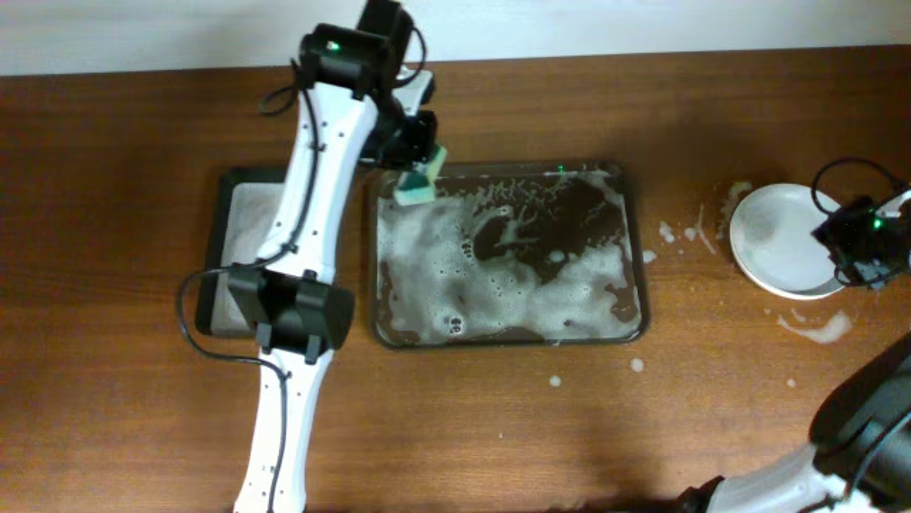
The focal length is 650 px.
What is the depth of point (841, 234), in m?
0.766
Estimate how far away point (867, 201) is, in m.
0.766
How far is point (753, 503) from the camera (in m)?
0.610
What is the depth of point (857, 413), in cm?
47.2
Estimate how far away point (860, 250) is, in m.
0.746
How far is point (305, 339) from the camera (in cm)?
64.0
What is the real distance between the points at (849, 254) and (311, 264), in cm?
62.3
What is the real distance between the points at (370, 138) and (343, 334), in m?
0.222
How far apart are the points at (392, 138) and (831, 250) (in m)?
0.543
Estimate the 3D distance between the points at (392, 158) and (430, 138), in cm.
5.1
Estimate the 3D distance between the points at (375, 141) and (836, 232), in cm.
55.0
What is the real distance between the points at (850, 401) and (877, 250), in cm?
30.2
